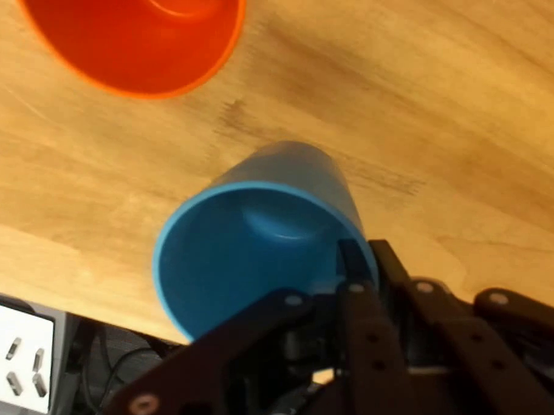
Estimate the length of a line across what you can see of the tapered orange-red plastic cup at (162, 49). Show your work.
Physical size ≈ 6.8 cm
Edges: (51, 49), (232, 49)
Size in the image = 232 − 51 = 181 px
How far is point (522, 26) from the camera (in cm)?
23.2
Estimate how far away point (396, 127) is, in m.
0.27
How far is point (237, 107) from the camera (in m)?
0.26
